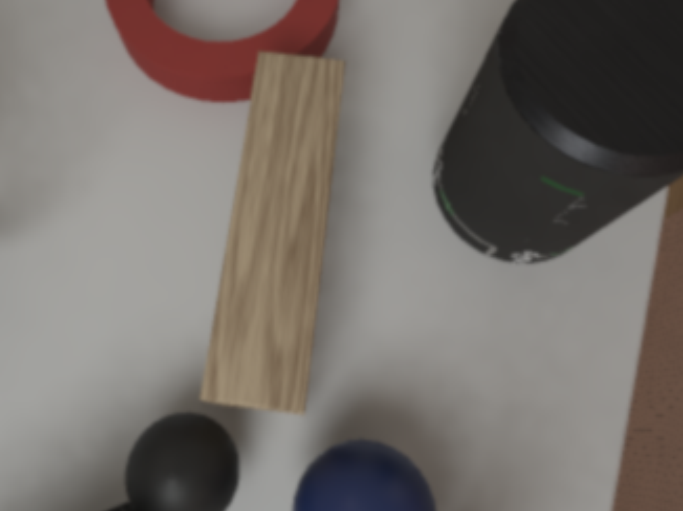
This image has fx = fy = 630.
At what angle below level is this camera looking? 75 degrees
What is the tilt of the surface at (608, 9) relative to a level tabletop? 0 degrees
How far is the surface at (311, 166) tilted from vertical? 90 degrees
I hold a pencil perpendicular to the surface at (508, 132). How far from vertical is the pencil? 90 degrees
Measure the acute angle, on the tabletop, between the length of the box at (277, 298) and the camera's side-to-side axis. 84 degrees
